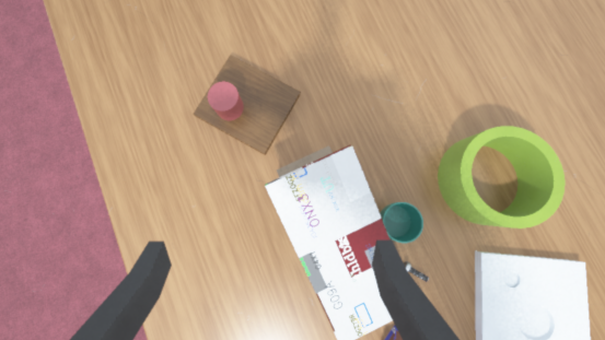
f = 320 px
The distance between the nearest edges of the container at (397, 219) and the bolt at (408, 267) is 23 millimeters.
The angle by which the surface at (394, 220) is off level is 0 deg.
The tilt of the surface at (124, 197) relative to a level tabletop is 0 deg.
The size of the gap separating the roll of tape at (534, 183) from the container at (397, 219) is 40 millimeters.
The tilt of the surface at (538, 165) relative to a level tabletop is 90 deg.
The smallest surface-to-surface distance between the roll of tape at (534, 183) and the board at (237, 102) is 172 millimeters.
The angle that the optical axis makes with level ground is 83 deg.
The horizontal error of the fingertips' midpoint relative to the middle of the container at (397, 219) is 120 millimeters.
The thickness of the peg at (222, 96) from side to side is 31 millimeters.
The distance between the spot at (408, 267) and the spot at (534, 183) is 153 millimeters.
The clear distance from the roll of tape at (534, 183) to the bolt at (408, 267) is 72 millimeters.
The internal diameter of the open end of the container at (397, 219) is 37 millimeters.
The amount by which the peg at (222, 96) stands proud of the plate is 36 millimeters.
